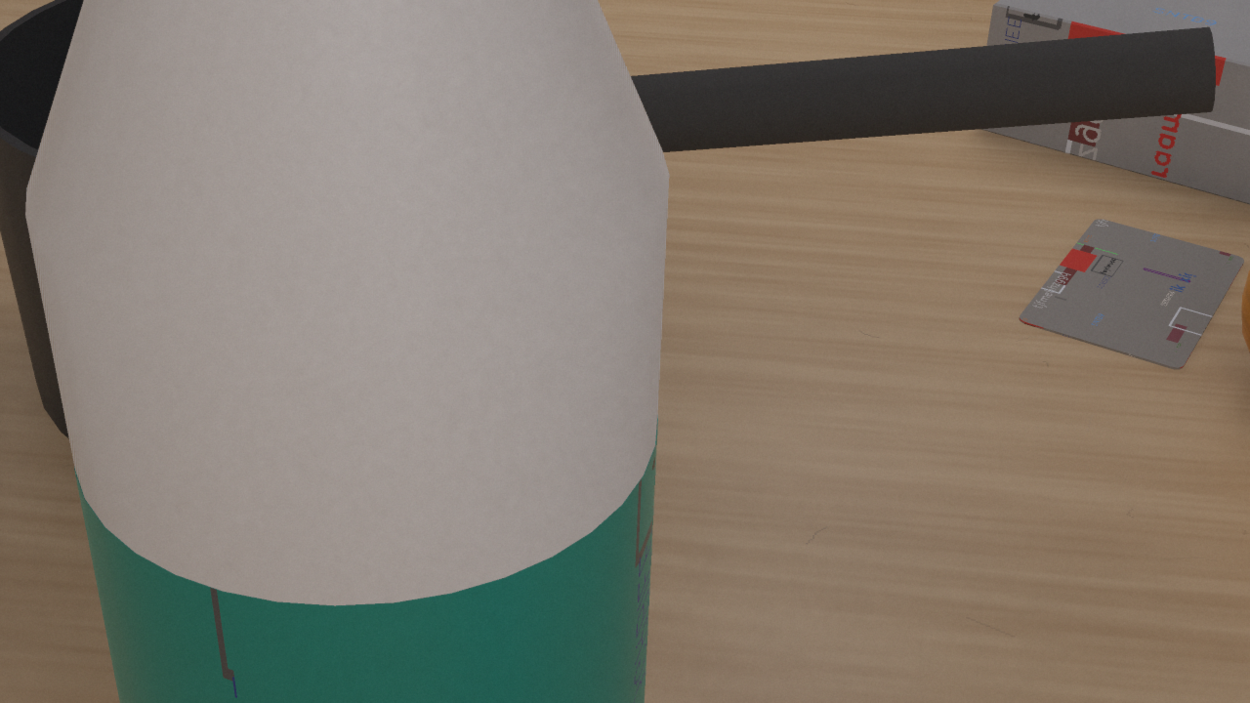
hey which is further back, the spot at pixel x=713, y=136 or the spot at pixel x=442, y=586
the spot at pixel x=713, y=136

hey which is further back, the card seen at x=1134, y=293 or the spot at pixel x=614, y=570
the card seen at x=1134, y=293

hey which is further back, the spot at pixel x=303, y=494 or the spot at pixel x=680, y=92
the spot at pixel x=680, y=92

hey which is further back, the spot at pixel x=1085, y=327 or the spot at pixel x=739, y=7
the spot at pixel x=739, y=7

